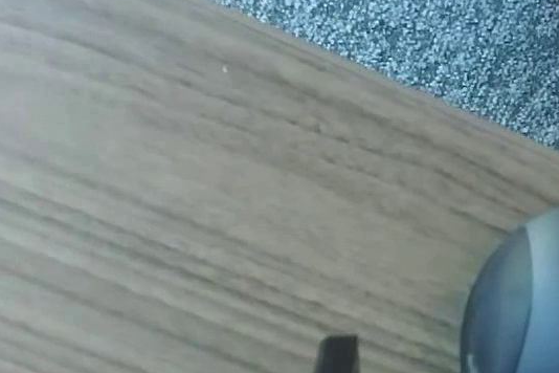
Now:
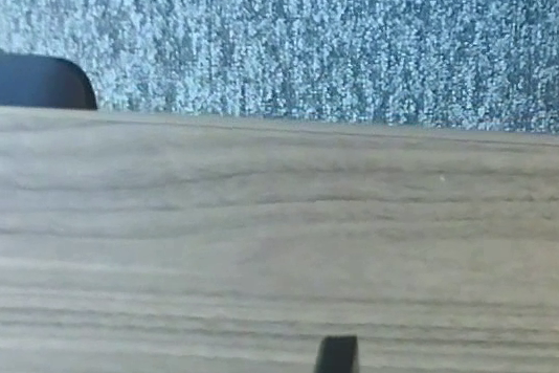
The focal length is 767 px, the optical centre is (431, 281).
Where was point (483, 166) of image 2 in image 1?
[275, 73]
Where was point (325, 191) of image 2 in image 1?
[83, 35]
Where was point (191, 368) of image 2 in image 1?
out of view
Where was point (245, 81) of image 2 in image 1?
hidden
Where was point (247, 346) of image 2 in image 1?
out of view
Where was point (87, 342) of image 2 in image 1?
out of view
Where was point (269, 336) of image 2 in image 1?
out of view
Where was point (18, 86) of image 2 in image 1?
out of view
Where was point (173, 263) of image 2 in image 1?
out of view
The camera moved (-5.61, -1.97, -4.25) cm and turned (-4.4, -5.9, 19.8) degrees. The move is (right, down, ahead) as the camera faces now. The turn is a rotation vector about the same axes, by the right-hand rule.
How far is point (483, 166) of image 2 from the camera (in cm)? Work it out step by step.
Same point in image 1: (275, 73)
Lens distortion: small
Corrected for the turn = (275, 73) rotated by (4.4, 5.9, -19.8) degrees = (281, 67)
Shift in x = 281 − 483 = -202 px
Pixels from centre = 281 − 431 = -150 px
Depth = (focal length × move right − pixels from centre × move ahead) / shift = (767 × (-5.61) − (-150) × (-4.25)) / (-202) = (-4302.87 − 637.5) / (-202) = -4940.37 / (-202) = 24.5 cm
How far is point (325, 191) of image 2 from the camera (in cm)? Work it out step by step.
Same point in image 1: (83, 35)
Lens distortion: small
Corrected for the turn = (83, 35) rotated by (4.4, 5.9, -19.8) degrees = (97, 100)
Shift in x = 97 − 325 = -228 px
Pixels from centre = 97 − 431 = -334 px
Depth = (focal length × move right − pixels from centre × move ahead) / shift = (767 × (-5.61) − (-334) × (-4.25)) / (-228) = (-4302.87 − 1419.5) / (-228) = -5722.37 / (-228) = 25.1 cm
